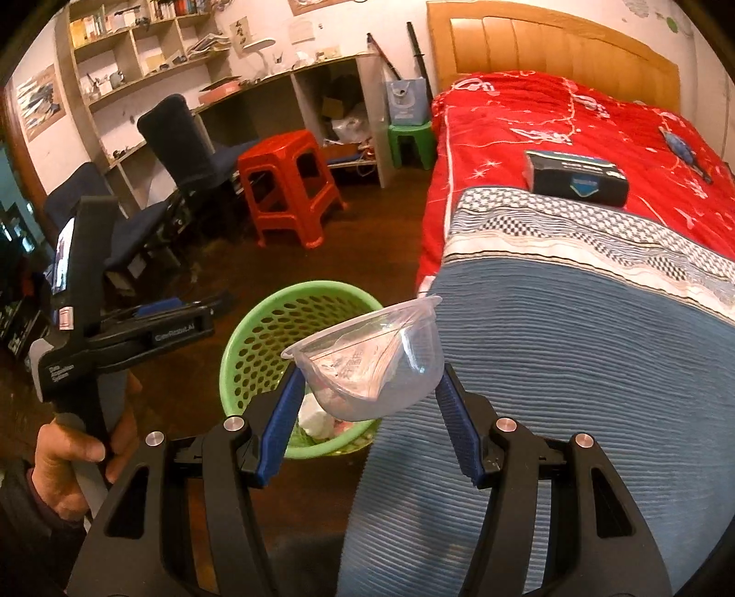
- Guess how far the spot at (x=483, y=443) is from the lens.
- about 6.5 cm
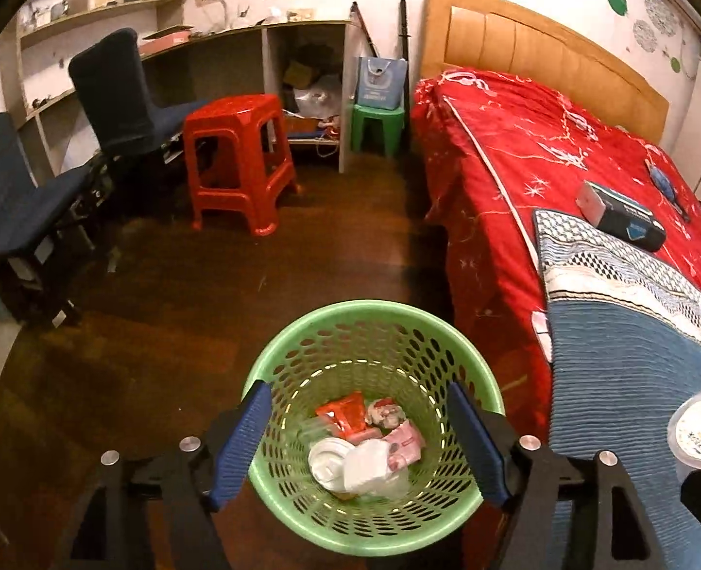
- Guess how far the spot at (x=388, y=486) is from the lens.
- about 36.1 cm
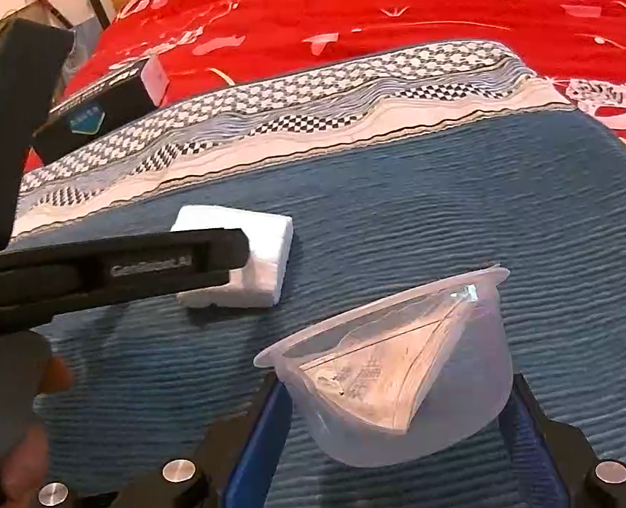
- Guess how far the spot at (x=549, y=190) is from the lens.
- about 22.5 cm
